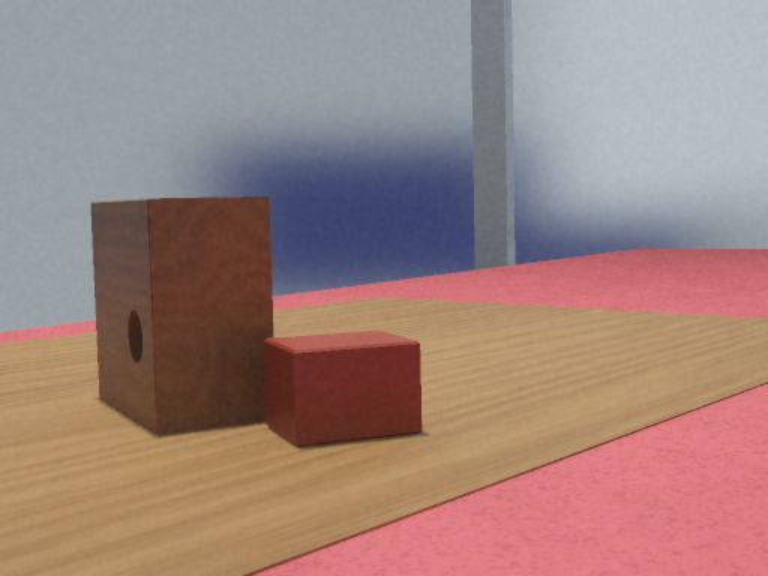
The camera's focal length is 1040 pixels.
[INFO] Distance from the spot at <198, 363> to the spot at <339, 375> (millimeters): 56
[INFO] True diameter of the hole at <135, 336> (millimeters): 19
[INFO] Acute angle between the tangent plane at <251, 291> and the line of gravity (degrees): 0
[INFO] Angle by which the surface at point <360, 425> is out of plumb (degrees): 0
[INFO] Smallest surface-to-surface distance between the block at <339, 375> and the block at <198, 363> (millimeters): 10
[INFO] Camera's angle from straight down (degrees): 85
